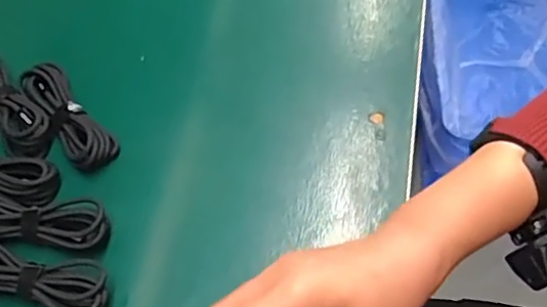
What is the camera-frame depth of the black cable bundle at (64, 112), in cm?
47.0
